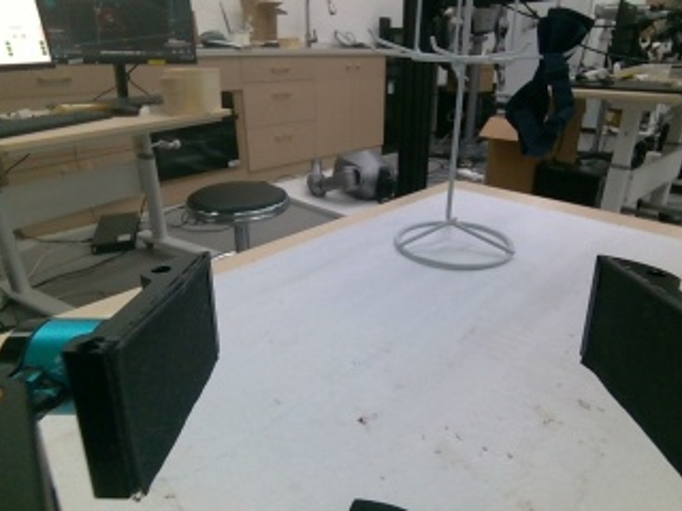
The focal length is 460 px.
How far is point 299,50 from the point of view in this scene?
298.0cm

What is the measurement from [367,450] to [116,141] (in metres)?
2.259

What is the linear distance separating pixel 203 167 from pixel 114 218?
0.660 meters

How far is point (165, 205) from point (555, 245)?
8.377ft

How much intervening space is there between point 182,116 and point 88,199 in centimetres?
57.8

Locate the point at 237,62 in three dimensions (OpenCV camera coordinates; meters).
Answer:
(-0.607, -1.135, 2.730)

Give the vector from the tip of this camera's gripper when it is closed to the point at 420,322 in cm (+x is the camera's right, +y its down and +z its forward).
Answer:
(5.5, 4.9, 27.8)

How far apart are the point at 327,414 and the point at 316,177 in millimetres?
2525

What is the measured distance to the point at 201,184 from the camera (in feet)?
9.377

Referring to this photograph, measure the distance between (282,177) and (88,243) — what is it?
133.2cm

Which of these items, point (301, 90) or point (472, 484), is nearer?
point (472, 484)

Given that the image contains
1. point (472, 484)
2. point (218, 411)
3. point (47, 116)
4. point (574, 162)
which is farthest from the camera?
point (574, 162)

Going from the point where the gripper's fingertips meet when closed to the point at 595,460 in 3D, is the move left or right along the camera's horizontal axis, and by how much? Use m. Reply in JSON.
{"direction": "right", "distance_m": 0.131}

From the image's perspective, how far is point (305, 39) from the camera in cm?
328.1

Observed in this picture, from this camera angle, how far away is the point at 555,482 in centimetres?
24.4

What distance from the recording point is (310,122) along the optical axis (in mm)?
3190

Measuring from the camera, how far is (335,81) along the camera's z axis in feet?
10.581

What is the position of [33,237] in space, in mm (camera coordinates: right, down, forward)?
(-1513, -89, 2302)

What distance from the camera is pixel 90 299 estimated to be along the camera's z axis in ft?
5.707

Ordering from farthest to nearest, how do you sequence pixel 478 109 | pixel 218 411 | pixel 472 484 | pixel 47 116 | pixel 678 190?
pixel 478 109 > pixel 678 190 > pixel 47 116 > pixel 218 411 > pixel 472 484

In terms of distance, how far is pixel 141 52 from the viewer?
1.746 metres

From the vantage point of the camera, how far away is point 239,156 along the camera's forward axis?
2.979 metres

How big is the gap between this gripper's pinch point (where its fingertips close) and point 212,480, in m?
0.198

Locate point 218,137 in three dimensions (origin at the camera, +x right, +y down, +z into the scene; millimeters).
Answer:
(-750, -726, 2855)

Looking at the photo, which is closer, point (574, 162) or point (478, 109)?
point (574, 162)

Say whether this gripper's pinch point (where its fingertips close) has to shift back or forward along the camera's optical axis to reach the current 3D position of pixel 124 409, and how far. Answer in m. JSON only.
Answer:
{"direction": "back", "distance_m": 0.050}

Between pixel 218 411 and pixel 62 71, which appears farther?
pixel 62 71
